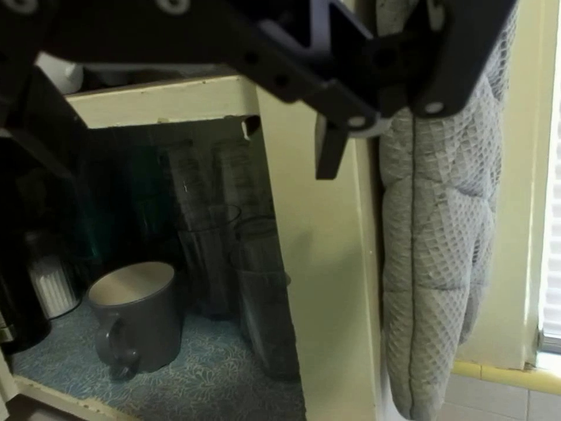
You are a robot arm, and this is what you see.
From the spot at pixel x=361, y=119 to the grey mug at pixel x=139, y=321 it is 42 cm.
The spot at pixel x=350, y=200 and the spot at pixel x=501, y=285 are 39 cm apart.
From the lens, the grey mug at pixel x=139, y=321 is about 47 cm away.
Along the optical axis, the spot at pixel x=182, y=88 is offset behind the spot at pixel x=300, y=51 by 16 cm.
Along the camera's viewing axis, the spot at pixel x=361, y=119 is 11 cm out.
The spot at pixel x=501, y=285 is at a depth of 50 cm.
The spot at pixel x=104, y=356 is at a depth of 48 cm.
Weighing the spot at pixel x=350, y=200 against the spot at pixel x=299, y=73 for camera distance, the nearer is the spot at pixel x=299, y=73.
